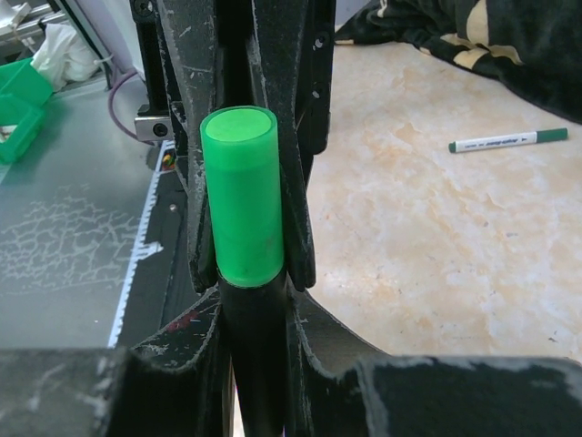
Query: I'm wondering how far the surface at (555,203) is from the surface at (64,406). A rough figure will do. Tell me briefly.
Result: 481 millimetres or so.
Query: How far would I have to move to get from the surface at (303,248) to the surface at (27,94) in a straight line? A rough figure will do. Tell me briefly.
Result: Roughly 940 millimetres.
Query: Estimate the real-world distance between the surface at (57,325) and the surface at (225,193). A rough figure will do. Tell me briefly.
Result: Roughly 506 millimetres in a straight line.
